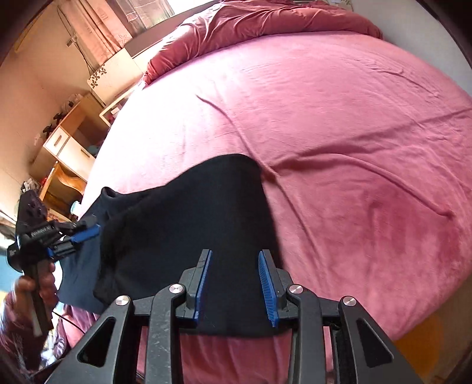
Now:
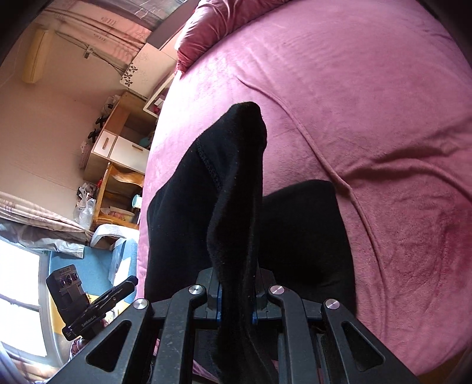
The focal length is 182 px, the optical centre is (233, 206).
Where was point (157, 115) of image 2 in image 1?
[110, 124]
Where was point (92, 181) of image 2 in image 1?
[37, 179]
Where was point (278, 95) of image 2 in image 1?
[225, 107]
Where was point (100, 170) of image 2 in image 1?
[46, 168]
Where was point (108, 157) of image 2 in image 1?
[57, 156]
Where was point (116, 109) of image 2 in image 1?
[74, 109]
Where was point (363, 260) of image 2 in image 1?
[292, 233]
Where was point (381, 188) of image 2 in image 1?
[306, 176]
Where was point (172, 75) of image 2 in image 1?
[134, 87]
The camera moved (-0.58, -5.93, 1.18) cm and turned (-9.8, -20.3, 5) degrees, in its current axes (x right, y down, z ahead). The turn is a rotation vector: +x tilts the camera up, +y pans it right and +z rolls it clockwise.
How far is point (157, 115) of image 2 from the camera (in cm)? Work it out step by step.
Match in image 1: (110, 124)
Lens distortion: too large to triangulate
Estimated depth ~ 157.5 cm
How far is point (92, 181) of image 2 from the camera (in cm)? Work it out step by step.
Match in image 1: (37, 179)
Lens distortion: too large to triangulate
Estimated depth ~ 141.5 cm
